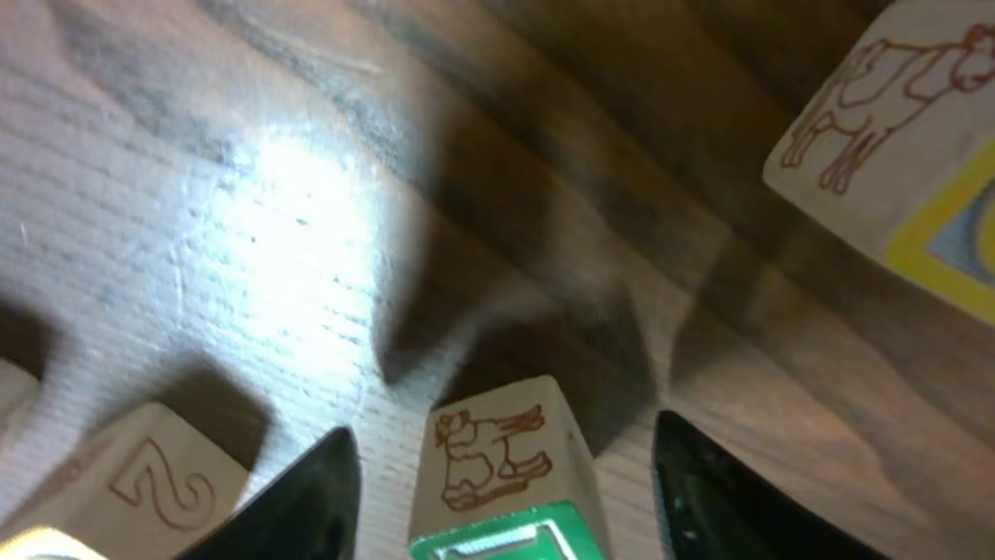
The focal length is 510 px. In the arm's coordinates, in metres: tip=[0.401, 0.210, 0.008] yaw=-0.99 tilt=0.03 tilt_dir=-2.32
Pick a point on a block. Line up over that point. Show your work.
Block: pixel (506, 490)
Going straight down, the gripper lands at: (491, 463)
Error right in the picture ≈ 0.003 m
Error up in the picture ≈ -0.001 m
Picture right, in the arm's axes = (cos(yaw), sin(yaw)) = (cos(-0.99), sin(-0.99)) = (0.549, -0.836)
Picture up, in the arm's axes = (-sin(yaw), cos(yaw)) = (0.836, 0.549)
Move = error right * picture right + error up * picture up = 0.003 * (0.549, -0.836) + (-0.001) * (0.836, 0.549) = (0.001, -0.003) m
New position = tip + move = (0.401, 0.210) + (0.001, -0.003) = (0.402, 0.207) m
Length of the move = sqrt(0.001^2 + (-0.003)^2) = 0.003 m
Already lined up (within 0.02 m)? 0.003 < 0.02, so yes
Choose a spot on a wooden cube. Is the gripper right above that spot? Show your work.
Wooden cube: pixel (882, 157)
Going straight down, the gripper lands at: (491, 463)
Error right in the picture ≈ 0.048 m
Error up in the picture ≈ 0.060 m
Picture right, in the arm's axes = (cos(yaw), sin(yaw)) = (cos(-0.99), sin(-0.99)) = (0.549, -0.836)
Picture up, in the arm's axes = (-sin(yaw), cos(yaw)) = (0.836, 0.549)
Move = error right * picture right + error up * picture up = 0.048 * (0.549, -0.836) + 0.060 * (0.836, 0.549) = (0.077, -0.007) m
New position = tip + move = (0.401, 0.210) + (0.077, -0.007) = (0.478, 0.203) m
Length of the move = sqrt(0.077^2 + (-0.007)^2) = 0.077 m
Lined up (within 0.02 m)? 0.077 >= 0.02, so no
